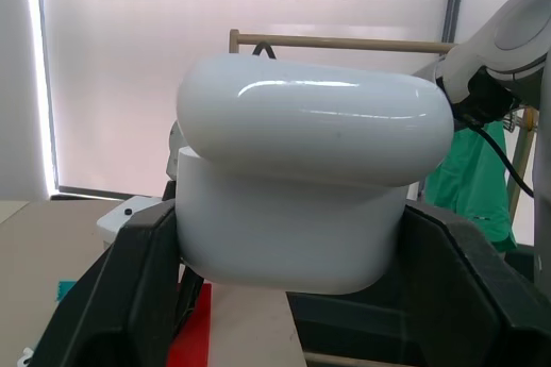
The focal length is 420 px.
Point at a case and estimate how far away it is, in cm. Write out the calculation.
Position in the image: (306, 189)
Edge pixels: (178, 162), (407, 189)
Size in the image = sqrt((407 - 178)^2 + (189 - 162)^2) = 231 px
Actual size: about 4.8 cm
Distance = focal length * actual size / size in the image = 420 * 4.8 / 231 = 8.7 cm
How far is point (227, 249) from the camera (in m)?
0.090
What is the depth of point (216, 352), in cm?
33.6
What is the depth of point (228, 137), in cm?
7.4
